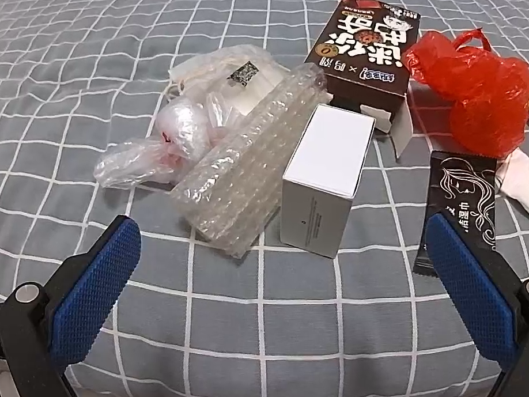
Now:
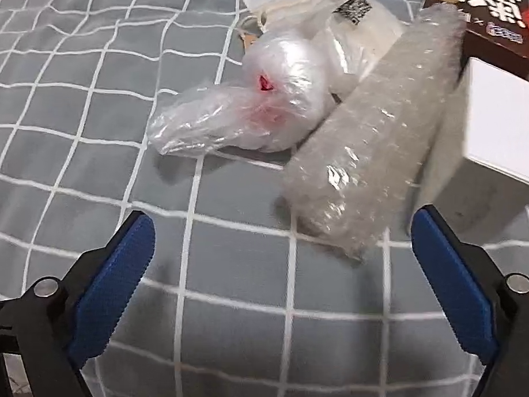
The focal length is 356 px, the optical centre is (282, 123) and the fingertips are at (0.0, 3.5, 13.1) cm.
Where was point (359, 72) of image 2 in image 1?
[229, 124]
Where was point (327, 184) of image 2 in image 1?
[190, 200]
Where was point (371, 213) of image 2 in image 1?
[243, 225]
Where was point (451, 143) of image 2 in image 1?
[285, 170]
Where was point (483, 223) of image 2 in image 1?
[324, 229]
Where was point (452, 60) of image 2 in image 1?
[310, 107]
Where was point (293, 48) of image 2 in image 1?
[184, 111]
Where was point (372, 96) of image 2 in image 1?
[231, 142]
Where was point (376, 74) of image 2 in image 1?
[241, 125]
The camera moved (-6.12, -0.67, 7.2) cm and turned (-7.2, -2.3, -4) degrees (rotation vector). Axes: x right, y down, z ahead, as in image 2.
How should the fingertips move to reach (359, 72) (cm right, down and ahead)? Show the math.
In image 1: (229, 124)
Lens distortion: small
Without the rotation = (229, 124) rotated by (7.2, 2.3, 4) degrees = (245, 76)
Disparity in x = 245 − 359 = -114 px
Pixels from centre = 245 − 282 = -37 px
Depth = (focal length × move right − pixels from centre × move ahead) ÷ disparity = (356 × (-6.12) − (-37) × 7.2) ÷ (-114) = (-2178.72 − (-266.4)) ÷ (-114) = -1912.32 ÷ (-114) = 16.8 cm
Right of the camera = (x − centre x) × depth ÷ focal length = (359 − 282) × 16.8 ÷ 356 = 3.6 cm
Down from the camera = (y − centre y) × depth ÷ focal length = (72 − 123) × 16.8 ÷ 356 = -2.4 cm
From the fingertips = (right, down, depth) − fingertips = (3.6, -2.4, 16.8) − (0.0, 3.5, 13.1) = (3.6, -5.9, 3.7) cm
Is that point where the fingertips would close? no
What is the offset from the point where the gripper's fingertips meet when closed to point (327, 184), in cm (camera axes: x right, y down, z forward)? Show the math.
In image 1: (190, 200)
Lens distortion: small
Without the rotation = (190, 200) rotated by (7.2, 2.3, 4) degrees = (203, 148)
Disparity in x = 203 − 327 = -124 px
Pixels from centre = 203 − 282 = -79 px
Depth = (focal length × move right − pixels from centre × move ahead) ÷ disparity = (356 × (-6.12) − (-79) × 7.2) ÷ (-124) = (-2178.72 − (-568.8)) ÷ (-124) = -1609.92 ÷ (-124) = 13.0 cm
Right of the camera = (x − centre x) × depth ÷ focal length = (327 − 282) × 13.0 ÷ 356 = 1.6 cm
Down from the camera = (y − centre y) × depth ÷ focal length = (184 − 123) × 13.0 ÷ 356 = 2.2 cm
From the fingertips = (right, down, depth) − fingertips = (1.6, 2.2, 13.0) − (0.0, 3.5, 13.1) = (1.6, -1.3, -0.1) cm
Is that point where the fingertips would close? maybe
